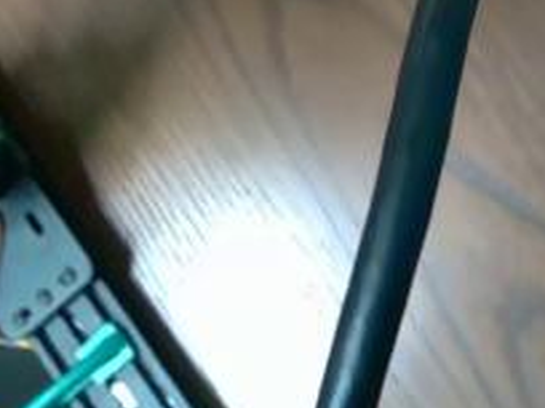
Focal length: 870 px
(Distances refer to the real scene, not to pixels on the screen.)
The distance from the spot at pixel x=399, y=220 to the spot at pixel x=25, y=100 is 46.2 cm.
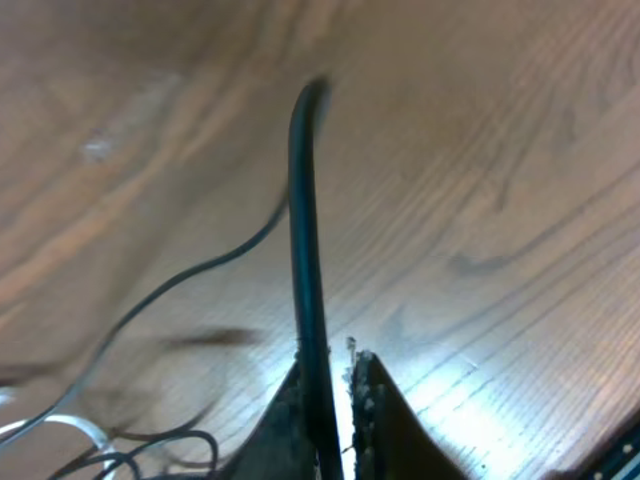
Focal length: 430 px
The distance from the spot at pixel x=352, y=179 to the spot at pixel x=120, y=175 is 15.9 cm.
